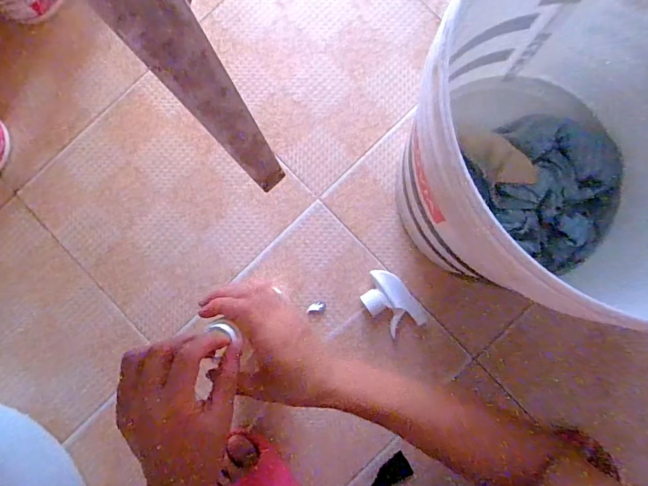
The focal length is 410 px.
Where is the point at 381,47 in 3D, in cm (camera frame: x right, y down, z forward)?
(8.0, -27.3, 57.5)

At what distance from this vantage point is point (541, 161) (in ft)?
1.65

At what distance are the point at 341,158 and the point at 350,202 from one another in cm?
6.4

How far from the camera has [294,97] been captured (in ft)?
1.91

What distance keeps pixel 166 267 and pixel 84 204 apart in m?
0.15

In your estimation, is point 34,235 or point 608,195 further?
point 34,235

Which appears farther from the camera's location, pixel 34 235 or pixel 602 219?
pixel 34 235

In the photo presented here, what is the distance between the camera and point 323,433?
549mm

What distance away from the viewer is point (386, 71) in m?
0.57

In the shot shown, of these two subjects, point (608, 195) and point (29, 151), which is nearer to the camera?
point (608, 195)

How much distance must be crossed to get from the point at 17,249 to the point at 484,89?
0.68 m

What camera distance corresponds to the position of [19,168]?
0.58m

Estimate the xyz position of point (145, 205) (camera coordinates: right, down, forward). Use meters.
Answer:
(-0.250, -0.052, 0.577)

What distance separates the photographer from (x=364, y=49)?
22.85 inches

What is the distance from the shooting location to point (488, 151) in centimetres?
50.6

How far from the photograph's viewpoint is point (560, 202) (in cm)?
49.4

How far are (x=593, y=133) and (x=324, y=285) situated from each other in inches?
15.11

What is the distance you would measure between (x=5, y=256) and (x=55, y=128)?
0.631 ft

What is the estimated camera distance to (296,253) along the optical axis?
0.56 meters

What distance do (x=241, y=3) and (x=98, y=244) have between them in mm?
399

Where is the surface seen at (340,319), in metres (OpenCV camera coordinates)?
(0.022, 0.103, 0.555)
